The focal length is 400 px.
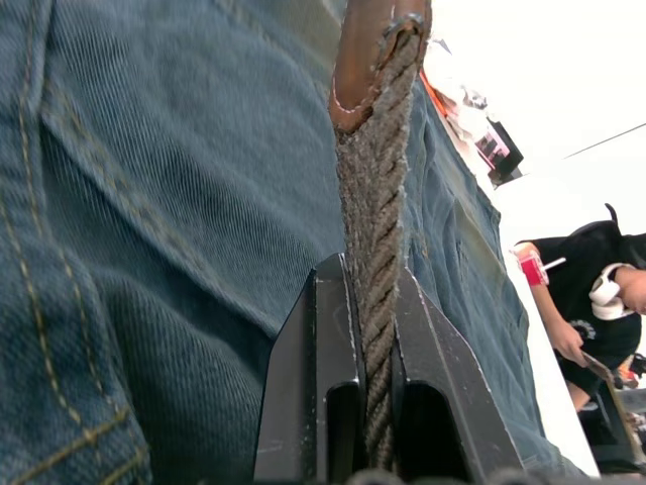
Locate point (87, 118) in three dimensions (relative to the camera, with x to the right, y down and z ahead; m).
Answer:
(-0.059, -0.031, 0.099)

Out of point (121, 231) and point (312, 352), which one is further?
point (121, 231)

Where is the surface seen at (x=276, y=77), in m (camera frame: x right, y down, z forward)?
(-0.021, -0.078, 0.188)

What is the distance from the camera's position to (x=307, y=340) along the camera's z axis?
6.5 cm

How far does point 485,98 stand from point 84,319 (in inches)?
24.50

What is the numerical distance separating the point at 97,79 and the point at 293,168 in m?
0.083

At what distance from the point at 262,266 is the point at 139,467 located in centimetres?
7.2

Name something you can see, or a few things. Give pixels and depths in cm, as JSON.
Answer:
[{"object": "dark brown braided belt", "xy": [372, 254], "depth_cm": 6.2}]

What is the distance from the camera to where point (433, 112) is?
463 mm

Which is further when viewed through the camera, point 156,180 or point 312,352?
point 156,180

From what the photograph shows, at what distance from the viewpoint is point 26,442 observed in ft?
0.200

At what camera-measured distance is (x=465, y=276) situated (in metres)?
0.321

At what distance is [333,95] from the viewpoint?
0.073 metres

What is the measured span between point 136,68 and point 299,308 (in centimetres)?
9.5

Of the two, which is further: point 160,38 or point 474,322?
point 474,322

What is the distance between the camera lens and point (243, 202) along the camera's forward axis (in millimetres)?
137

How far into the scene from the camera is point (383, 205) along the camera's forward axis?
2.39 inches

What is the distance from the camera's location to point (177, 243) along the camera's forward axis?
10.5 cm
